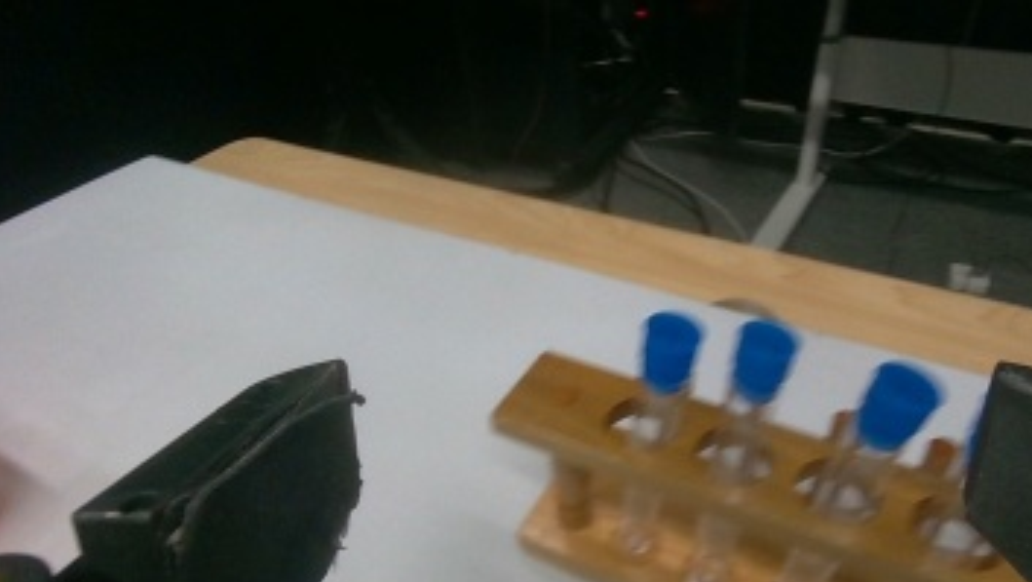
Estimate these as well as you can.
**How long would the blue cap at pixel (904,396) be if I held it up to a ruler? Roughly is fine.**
2 centimetres

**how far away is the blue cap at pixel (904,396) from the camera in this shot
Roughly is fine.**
15 centimetres

